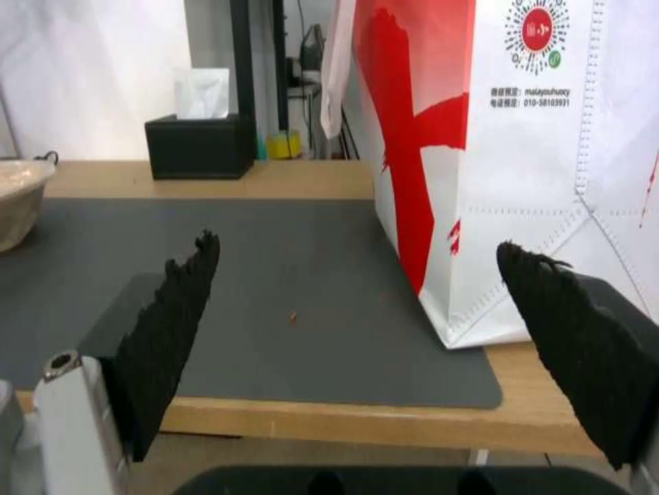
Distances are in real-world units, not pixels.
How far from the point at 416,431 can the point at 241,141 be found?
2.054 ft

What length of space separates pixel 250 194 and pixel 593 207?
537mm

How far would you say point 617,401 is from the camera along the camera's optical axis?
0.076 meters

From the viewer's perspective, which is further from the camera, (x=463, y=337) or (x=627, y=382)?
(x=463, y=337)

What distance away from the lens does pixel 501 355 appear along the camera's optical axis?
0.988 feet

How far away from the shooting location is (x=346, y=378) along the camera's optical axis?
0.285m

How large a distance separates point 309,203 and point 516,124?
40.8 cm

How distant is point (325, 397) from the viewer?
270 millimetres

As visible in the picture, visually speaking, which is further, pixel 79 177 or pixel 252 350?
pixel 79 177

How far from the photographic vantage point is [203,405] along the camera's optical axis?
26.8cm

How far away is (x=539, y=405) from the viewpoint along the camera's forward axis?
0.860ft

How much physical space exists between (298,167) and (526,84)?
616 millimetres

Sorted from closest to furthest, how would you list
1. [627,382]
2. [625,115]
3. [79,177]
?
1. [627,382]
2. [625,115]
3. [79,177]

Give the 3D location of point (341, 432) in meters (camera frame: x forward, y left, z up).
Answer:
(0.264, -0.007, -0.109)

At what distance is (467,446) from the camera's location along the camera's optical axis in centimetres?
25.9

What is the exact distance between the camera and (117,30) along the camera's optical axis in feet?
2.690

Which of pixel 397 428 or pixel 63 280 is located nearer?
pixel 397 428

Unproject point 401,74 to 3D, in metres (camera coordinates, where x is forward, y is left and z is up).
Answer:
(0.285, -0.059, 0.110)

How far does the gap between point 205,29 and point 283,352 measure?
2.696 feet

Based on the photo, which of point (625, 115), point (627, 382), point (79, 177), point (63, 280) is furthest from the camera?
point (79, 177)

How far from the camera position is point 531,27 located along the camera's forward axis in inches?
9.35

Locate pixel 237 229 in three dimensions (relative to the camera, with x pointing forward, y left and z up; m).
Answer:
(0.530, 0.150, 0.022)

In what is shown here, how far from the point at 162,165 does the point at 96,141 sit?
32.8cm
